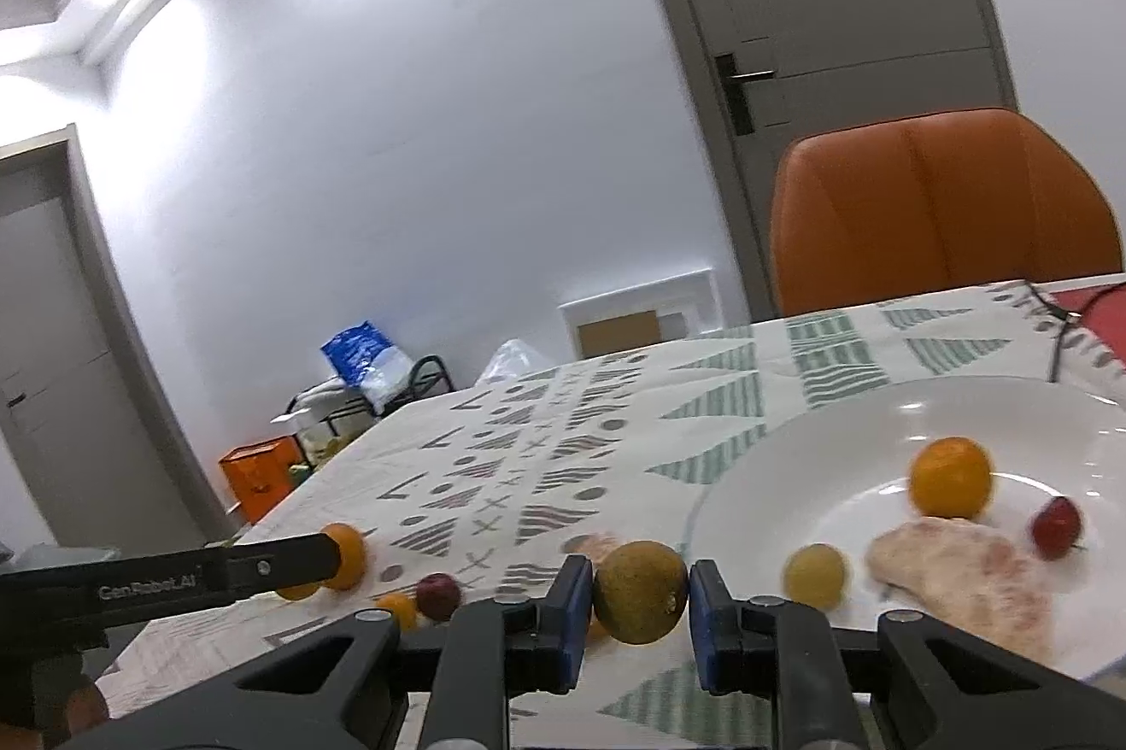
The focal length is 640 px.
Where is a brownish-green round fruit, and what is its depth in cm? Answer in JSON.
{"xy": [643, 578], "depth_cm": 12.5}
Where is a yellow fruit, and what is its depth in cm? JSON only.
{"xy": [952, 474], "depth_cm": 24.2}
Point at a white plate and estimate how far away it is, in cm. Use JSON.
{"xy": [829, 477], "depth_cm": 29.7}
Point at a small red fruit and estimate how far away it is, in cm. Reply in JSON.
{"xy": [1056, 528], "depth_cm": 20.6}
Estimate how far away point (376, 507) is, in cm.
45.5
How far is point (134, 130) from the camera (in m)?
1.865
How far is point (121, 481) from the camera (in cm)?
200.8
